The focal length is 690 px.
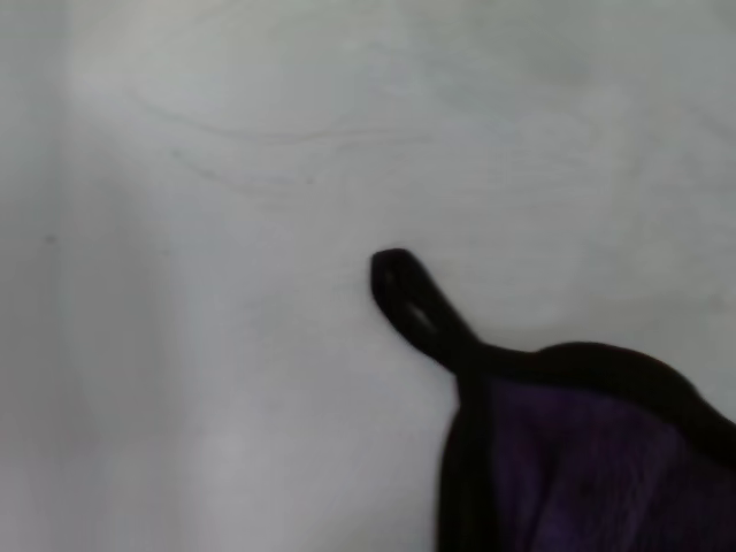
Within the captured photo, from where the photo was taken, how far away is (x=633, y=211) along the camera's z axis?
0.749 ft

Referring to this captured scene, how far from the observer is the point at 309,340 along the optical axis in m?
0.219

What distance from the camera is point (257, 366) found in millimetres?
217

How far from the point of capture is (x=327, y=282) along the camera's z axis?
0.730 ft

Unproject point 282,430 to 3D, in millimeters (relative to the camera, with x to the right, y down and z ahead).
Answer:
(-29, 47, 213)

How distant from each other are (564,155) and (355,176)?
0.227ft

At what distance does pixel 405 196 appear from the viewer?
8.97 inches

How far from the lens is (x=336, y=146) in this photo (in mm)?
231

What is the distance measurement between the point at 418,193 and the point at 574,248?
53 mm

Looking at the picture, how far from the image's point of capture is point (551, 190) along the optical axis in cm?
22.9

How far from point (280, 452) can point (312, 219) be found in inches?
2.92

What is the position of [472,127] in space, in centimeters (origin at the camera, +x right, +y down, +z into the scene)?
(3.2, -5.0, 23.2)

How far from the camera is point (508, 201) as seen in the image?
228mm

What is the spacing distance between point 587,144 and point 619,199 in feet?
0.070

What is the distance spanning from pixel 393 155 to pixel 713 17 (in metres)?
0.117

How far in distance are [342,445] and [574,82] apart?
0.142 m

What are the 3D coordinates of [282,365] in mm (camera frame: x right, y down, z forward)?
(-29, 27, 217)

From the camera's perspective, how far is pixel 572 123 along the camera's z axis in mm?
233
